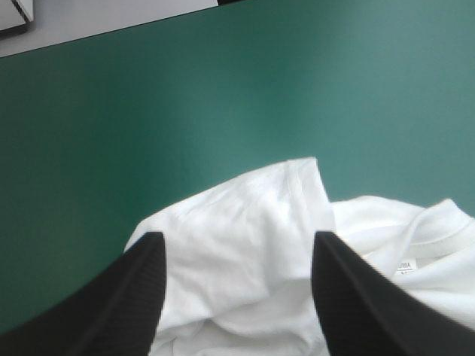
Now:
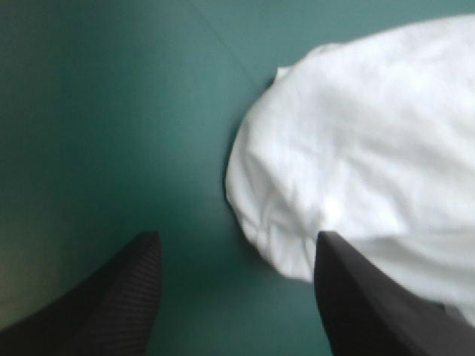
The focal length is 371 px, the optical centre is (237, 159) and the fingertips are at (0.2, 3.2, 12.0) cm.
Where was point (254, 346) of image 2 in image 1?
out of view
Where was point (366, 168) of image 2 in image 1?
[181, 278]
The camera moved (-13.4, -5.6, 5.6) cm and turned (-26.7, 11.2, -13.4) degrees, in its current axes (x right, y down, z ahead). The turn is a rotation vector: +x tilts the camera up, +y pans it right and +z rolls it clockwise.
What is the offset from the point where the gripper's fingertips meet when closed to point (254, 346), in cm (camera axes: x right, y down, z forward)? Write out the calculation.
Match in image 1: out of view, so can't triangulate
Depth by eye ~ 16.8 cm
Right of the camera = (x - centre x) * depth / focal length = (254 - 237) * 16.8 / 371 = 0.8 cm
Down from the camera = (y - centre y) * depth / focal length = (346 - 159) * 16.8 / 371 = 8.5 cm
Offset = (right, down, depth) - fingertips = (0.8, 8.5, 16.8) - (0.2, 3.2, 12.0) = (0.6, 5.3, 4.8) cm
Between the fingers? no
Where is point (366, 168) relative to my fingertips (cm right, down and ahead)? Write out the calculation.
Match in image 1: (181, 278)
Lens distortion: small
Without the rotation = (181, 278) rotated by (26.7, -11.2, 13.4) degrees = (99, 78)
Shift in x = 99 - 366 = -267 px
Pixels from centre = 99 - 237 = -138 px
Depth = (focal length * move right - pixels from centre * move ahead) / shift = (371 * (-13.4) - (-138) * 5.6) / (-267) = (-4971.4 - (-772.8)) / (-267) = -4198.6 / (-267) = 15.7 cm
Right of the camera = (x - centre x) * depth / focal length = (366 - 237) * 15.7 / 371 = 5.5 cm
Down from the camera = (y - centre y) * depth / focal length = (168 - 159) * 15.7 / 371 = 0.4 cm
Offset = (right, down, depth) - fingertips = (5.5, 0.4, 15.7) - (0.2, 3.2, 12.0) = (5.3, -2.8, 3.7) cm
Between the fingers? no
